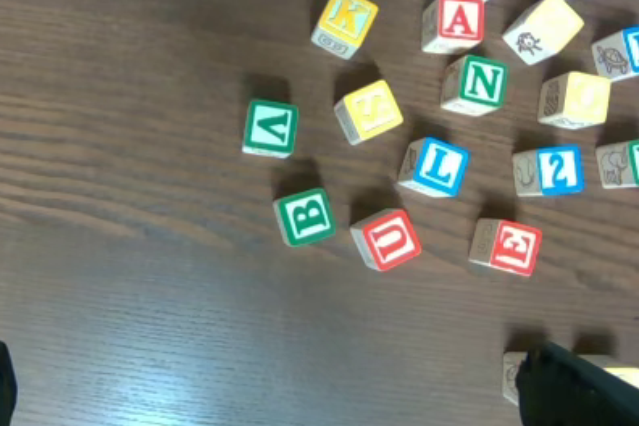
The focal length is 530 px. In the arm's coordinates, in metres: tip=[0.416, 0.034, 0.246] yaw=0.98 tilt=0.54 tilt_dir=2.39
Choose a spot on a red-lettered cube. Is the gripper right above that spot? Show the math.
Red-lettered cube: at (384, 236)
Going straight down, the gripper lands at: (223, 266)
Gap right in the picture ≈ 0.099 m
Gap up in the picture ≈ 0.022 m
Picture right, in the arm's axes = (cos(yaw), sin(yaw)) = (cos(0.98), sin(0.98)) = (0.557, 0.830)
Picture up, in the arm's axes = (-sin(yaw), cos(yaw)) = (-0.830, 0.557)
Move = gap right × picture right + gap up × picture up = 0.099 × (0.557, 0.830) + 0.022 × (-0.830, 0.557) = (0.037, 0.094) m
New position = tip + move = (0.416, 0.034) + (0.037, 0.094) = (0.453, 0.128) m
Length of the move = √(0.037² + 0.094²) = 0.101 m
Lined up (within 0.02 m)? 0.101 ≥ 0.02, so no
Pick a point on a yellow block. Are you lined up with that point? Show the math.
Yellow block: at (554, 18)
Going straight down, the gripper lands at: (223, 266)
Gap right in the picture ≈ 0.212 m
Gap up in the picture ≈ 0.164 m
Picture right, in the arm's axes = (cos(yaw), sin(yaw)) = (cos(0.98), sin(0.98)) = (0.557, 0.830)
Picture up, in the arm's axes = (-sin(yaw), cos(yaw)) = (-0.830, 0.557)
Move = gap right × picture right + gap up × picture up = 0.212 × (0.557, 0.830) + 0.164 × (-0.830, 0.557) = (-0.018, 0.267) m
New position = tip + move = (0.416, 0.034) + (-0.018, 0.267) = (0.398, 0.301) m
Length of the move = √((-0.018)² + 0.267²) = 0.268 m
Lined up (within 0.02 m)? 0.268 ≥ 0.02, so no
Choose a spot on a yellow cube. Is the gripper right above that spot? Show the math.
Yellow cube: at (367, 110)
Going straight down, the gripper lands at: (223, 266)
Gap right in the picture ≈ 0.087 m
Gap up in the picture ≈ 0.100 m
Picture right, in the arm's axes = (cos(yaw), sin(yaw)) = (cos(0.98), sin(0.98)) = (0.557, 0.830)
Picture up, in the arm's axes = (-sin(yaw), cos(yaw)) = (-0.830, 0.557)
Move = gap right × picture right + gap up × picture up = 0.087 × (0.557, 0.830) + 0.100 × (-0.830, 0.557) = (-0.035, 0.128) m
New position = tip + move = (0.416, 0.034) + (-0.035, 0.128) = (0.381, 0.162) m
Length of the move = √((-0.035)² + 0.128²) = 0.133 m
Lined up (within 0.02 m)? 0.133 ≥ 0.02, so no
